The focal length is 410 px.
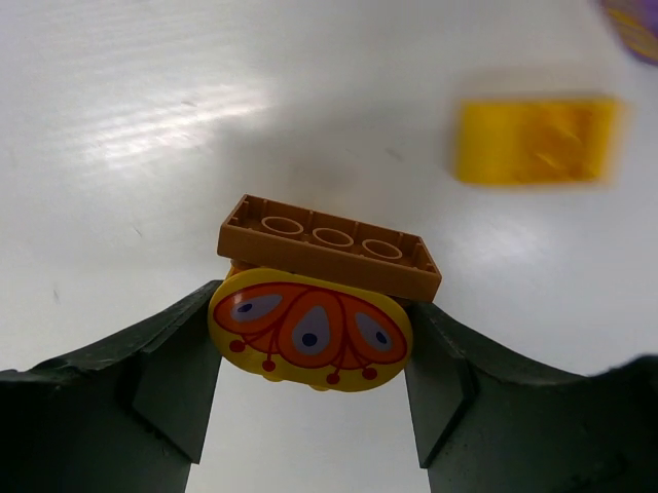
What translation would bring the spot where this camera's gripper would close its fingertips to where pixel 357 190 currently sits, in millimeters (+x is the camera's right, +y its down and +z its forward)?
(18, -43, 27)

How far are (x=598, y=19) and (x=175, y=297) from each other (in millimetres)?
214

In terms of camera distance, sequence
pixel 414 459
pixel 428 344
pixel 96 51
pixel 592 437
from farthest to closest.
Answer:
pixel 414 459, pixel 96 51, pixel 428 344, pixel 592 437

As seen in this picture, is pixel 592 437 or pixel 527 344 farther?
pixel 527 344

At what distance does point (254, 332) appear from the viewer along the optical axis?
0.393 ft

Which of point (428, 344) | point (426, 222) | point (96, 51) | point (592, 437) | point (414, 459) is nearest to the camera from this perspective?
point (592, 437)

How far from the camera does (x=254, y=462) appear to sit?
0.232 m

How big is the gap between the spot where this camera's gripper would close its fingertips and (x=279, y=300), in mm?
34

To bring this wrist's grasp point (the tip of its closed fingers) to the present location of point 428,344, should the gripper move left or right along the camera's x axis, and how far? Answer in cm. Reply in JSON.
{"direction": "right", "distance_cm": 3.2}

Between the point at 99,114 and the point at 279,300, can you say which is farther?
the point at 99,114

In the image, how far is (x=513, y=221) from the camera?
188mm

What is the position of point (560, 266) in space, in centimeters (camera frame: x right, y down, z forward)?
(11.5, 0.8, 19.8)

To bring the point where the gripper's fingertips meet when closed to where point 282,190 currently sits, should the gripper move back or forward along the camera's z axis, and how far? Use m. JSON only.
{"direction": "forward", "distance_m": 0.025}

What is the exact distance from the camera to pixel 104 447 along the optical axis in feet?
0.225

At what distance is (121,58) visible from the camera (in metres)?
0.151

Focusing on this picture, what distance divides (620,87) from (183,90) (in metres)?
0.181

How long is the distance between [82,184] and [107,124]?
2.8 cm

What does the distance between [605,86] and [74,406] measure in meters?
0.210

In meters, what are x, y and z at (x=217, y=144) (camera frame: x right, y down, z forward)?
(-0.046, -0.044, 0.165)

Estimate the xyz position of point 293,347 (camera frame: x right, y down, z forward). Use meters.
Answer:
(-0.011, 0.029, 0.122)

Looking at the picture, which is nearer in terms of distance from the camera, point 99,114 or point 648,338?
point 99,114

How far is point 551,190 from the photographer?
183 millimetres

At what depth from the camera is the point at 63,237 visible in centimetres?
17.5

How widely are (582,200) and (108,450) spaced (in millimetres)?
204

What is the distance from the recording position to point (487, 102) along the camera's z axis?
0.166 meters

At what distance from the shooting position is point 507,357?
0.083 m

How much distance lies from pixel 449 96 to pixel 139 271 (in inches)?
6.13
